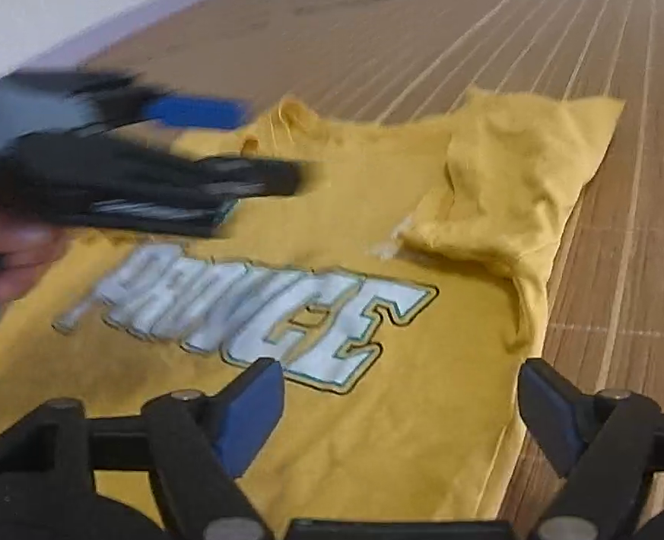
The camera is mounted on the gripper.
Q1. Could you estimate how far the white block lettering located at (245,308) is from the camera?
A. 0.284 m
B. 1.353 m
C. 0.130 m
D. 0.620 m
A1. A.

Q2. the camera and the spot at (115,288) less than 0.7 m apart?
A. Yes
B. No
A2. A.

